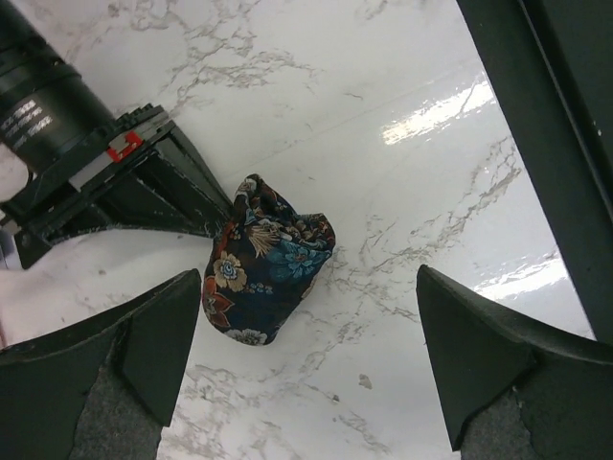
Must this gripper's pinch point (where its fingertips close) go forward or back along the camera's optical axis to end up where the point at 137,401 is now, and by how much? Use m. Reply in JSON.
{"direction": "back", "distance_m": 0.054}

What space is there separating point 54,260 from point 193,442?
191 mm

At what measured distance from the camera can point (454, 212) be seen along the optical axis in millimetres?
235

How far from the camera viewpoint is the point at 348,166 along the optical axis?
251 millimetres

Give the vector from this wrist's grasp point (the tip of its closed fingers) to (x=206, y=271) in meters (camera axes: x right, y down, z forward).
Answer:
(-0.058, 0.004, 0.063)

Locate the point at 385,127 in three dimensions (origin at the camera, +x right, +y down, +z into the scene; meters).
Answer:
(0.048, -0.067, 0.244)

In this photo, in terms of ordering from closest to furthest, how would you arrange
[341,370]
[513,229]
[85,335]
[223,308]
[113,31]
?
1. [85,335]
2. [223,308]
3. [513,229]
4. [341,370]
5. [113,31]

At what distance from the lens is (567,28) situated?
21.3cm

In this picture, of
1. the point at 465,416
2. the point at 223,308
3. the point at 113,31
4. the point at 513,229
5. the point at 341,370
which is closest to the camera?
the point at 465,416

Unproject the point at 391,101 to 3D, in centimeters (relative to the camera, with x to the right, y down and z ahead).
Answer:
(5.1, -8.4, 24.3)

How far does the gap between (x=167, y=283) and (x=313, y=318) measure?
0.150 metres

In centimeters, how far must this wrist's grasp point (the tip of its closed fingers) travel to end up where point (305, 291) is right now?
6.3

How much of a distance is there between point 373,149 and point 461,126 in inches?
2.20

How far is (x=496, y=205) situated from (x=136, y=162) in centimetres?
21.4

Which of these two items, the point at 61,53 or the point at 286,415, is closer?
the point at 286,415

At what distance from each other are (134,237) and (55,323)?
11.2 centimetres

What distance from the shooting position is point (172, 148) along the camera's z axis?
22.3 centimetres

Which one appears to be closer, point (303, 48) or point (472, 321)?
point (472, 321)

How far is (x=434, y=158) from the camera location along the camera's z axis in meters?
0.237

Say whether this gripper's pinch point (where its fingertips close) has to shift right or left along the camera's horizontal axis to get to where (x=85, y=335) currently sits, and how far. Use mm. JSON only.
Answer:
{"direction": "left", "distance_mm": 49}

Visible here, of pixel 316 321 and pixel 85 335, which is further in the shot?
pixel 316 321

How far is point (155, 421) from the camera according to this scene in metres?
0.105

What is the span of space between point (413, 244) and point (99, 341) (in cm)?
19.7

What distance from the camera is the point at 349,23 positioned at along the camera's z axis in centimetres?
24.8

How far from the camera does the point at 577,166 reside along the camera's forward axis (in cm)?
21.7

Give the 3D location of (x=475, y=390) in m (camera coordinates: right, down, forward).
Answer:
(0.042, 0.041, 0.096)

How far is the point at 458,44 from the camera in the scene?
0.231 meters
